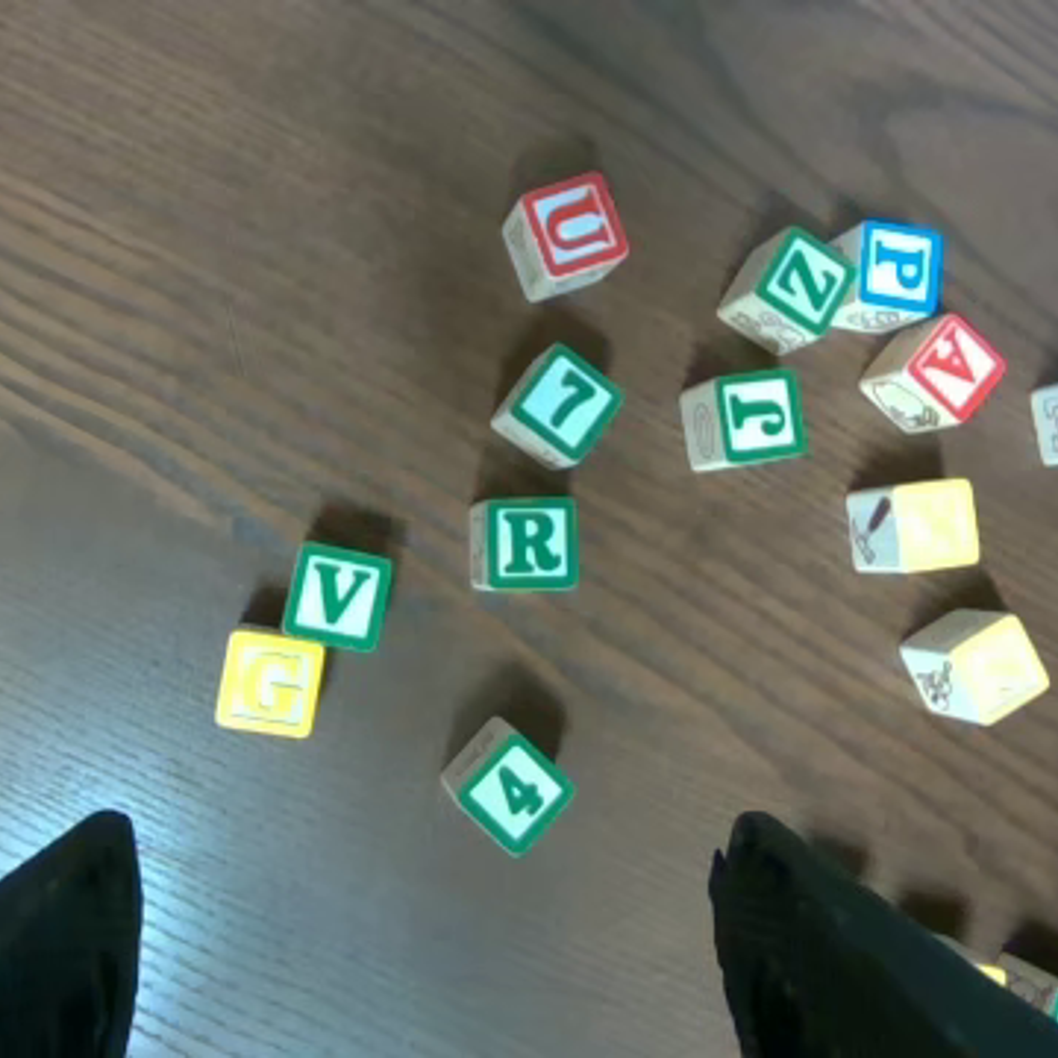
Q: To slide the yellow-faced cube located at (x=268, y=686) to the nearest side edge of the photo, which way should it move, right or left?
1) left 2) right
A: 1
Q: Swinging the camera right or left would put the green-framed cube located at (x=345, y=577) closer to the centre of view. Which is it?
1) left 2) right
A: 1
Q: Ignoring the half of the frame that the yellow-faced cube located at (x=268, y=686) is in, which half remains to look at, left or right?
1) left 2) right
A: 2
